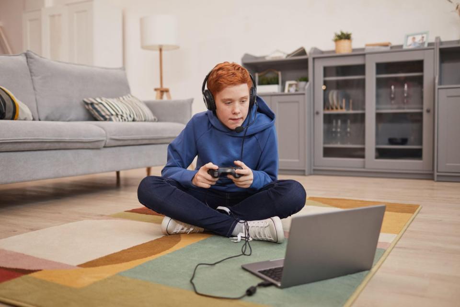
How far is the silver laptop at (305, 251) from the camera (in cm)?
107.5
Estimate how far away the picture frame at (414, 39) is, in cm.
360.9
